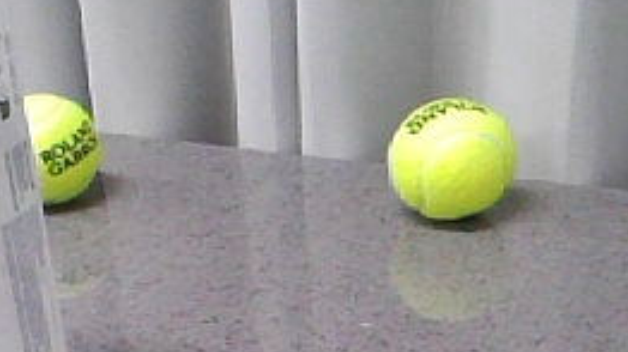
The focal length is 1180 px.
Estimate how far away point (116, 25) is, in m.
0.81
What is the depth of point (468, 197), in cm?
64.7
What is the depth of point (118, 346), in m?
0.58
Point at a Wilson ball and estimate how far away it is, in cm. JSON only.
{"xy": [451, 149], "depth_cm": 63.7}
